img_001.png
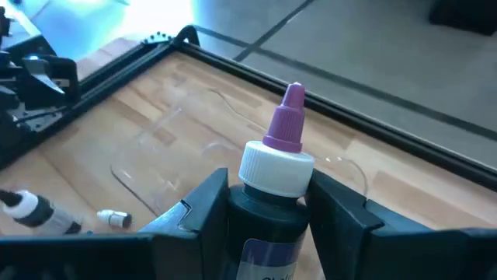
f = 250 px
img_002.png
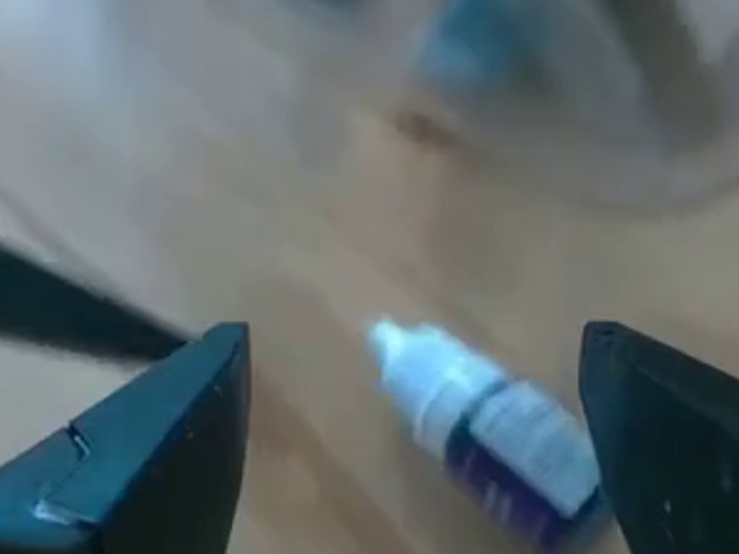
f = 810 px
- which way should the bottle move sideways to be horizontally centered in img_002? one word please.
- Left.
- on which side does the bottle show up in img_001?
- Left.
